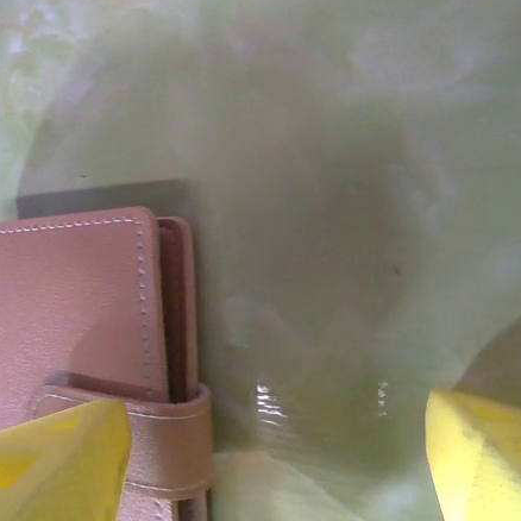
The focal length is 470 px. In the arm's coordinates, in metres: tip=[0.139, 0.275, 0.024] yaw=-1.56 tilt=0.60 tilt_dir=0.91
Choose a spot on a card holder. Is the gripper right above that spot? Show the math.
Card holder: at (75, 308)
Spot straight below the gripper: (305, 391)
Offset right in the image ≈ -0.055 m
Offset up in the image ≈ 0.019 m
Image right, in the arm's axes = (cos(yaw), sin(yaw)) = (cos(-1.56), sin(-1.56)) = (0.011, -1.000)
Image up, in the arm's axes = (-sin(yaw), cos(yaw)) = (1.000, 0.011)
Move = offset right × image right + offset up × image up = -0.055 × (0.011, -1.000) + 0.019 × (1.000, 0.011) = (0.018, 0.055) m
Goal = tip + move = (0.139, 0.275) + (0.018, 0.055) = (0.157, 0.330) m
Distance to move = √(0.018² + 0.055²) = 0.058 m
Lined up (within 0.02 m)? 0.058 ≥ 0.02, so no
